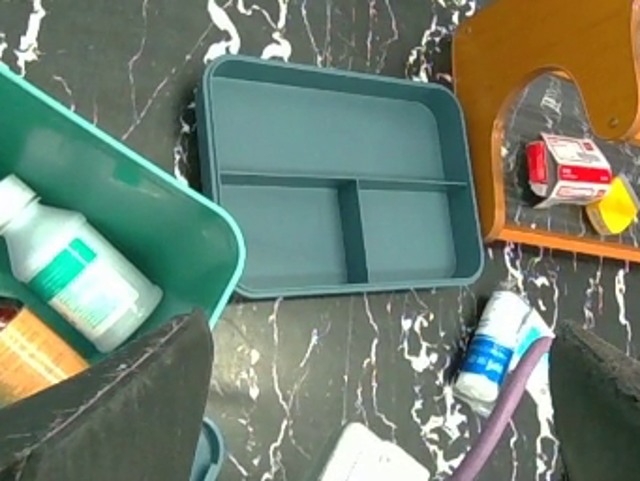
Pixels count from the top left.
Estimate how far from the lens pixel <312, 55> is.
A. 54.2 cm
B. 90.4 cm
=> A. 54.2 cm
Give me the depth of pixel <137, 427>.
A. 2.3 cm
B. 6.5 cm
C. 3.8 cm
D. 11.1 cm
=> D. 11.1 cm
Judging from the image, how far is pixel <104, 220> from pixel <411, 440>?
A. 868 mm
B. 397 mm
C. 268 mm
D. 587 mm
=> C. 268 mm
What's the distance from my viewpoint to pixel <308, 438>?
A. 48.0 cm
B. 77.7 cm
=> A. 48.0 cm
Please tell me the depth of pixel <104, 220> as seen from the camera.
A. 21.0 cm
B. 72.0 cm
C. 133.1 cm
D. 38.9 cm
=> D. 38.9 cm
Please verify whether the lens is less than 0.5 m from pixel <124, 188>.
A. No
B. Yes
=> B. Yes
